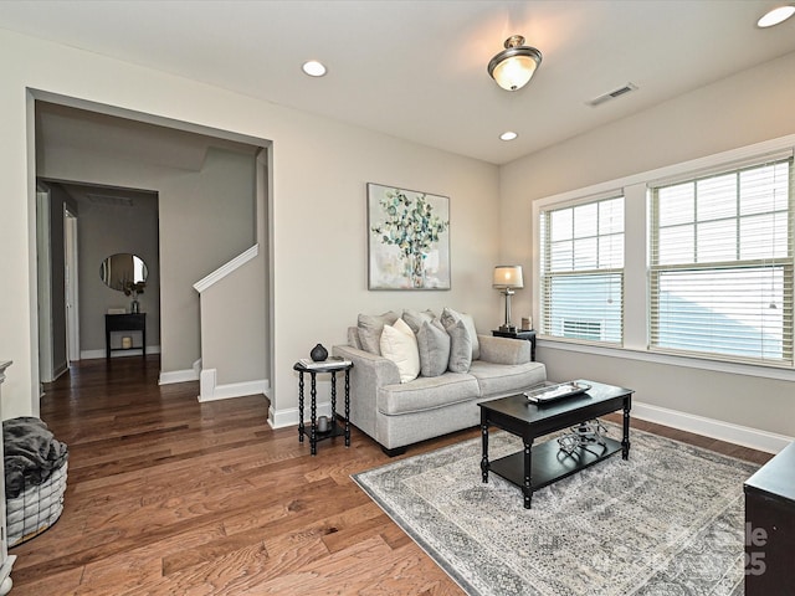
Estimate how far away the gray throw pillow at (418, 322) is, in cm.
365.6
